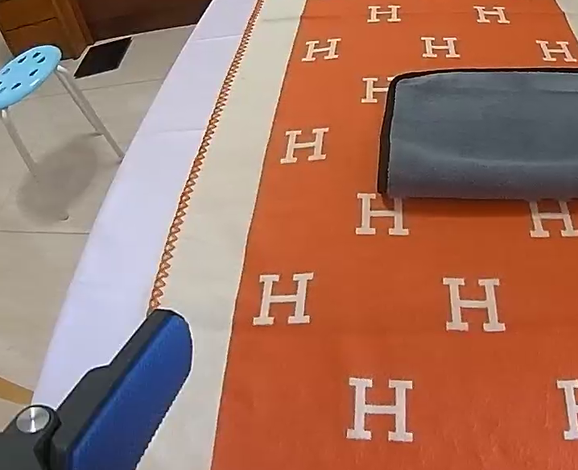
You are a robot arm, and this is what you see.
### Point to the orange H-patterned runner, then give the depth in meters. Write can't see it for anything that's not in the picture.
(437, 354), 0.342 m

